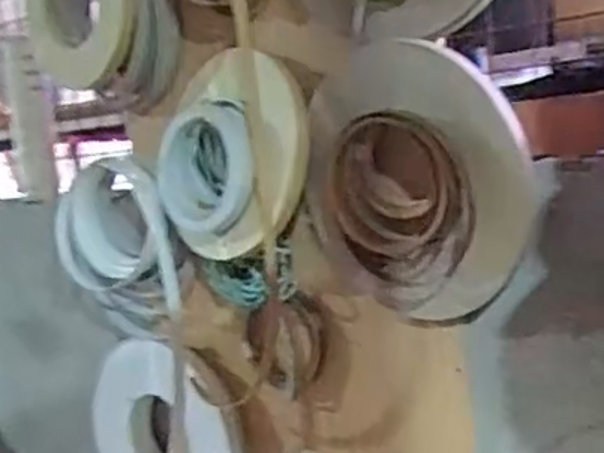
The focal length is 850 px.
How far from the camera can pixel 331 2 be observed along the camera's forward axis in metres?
1.090

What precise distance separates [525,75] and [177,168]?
0.512m

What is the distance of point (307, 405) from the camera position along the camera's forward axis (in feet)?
4.108

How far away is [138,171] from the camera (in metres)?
1.293

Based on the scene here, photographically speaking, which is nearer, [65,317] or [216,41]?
[216,41]

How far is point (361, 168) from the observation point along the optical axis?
1.062 metres

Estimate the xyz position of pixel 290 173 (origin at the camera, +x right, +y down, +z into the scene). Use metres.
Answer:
(-0.016, -0.071, 1.132)

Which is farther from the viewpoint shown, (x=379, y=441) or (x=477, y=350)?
(x=379, y=441)

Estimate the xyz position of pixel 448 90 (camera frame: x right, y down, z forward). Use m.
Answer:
(0.167, -0.154, 0.958)

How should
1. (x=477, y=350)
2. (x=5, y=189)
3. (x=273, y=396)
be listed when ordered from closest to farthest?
(x=477, y=350), (x=273, y=396), (x=5, y=189)

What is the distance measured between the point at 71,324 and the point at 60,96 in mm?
438

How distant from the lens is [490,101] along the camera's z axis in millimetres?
928

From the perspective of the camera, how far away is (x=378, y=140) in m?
1.046

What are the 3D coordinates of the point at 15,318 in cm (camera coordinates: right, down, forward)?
(-58.6, 18.9, 176.5)

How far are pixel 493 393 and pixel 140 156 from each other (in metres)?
0.660

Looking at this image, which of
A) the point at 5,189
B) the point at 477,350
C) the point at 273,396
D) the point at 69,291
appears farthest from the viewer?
the point at 5,189

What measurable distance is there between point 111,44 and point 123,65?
0.036m

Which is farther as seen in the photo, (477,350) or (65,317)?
(65,317)

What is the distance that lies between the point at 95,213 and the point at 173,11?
1.220 ft

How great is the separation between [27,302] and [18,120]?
363mm

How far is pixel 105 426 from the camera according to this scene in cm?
150.5

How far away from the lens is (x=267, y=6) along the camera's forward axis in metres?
1.201

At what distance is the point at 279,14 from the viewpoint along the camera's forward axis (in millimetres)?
1207
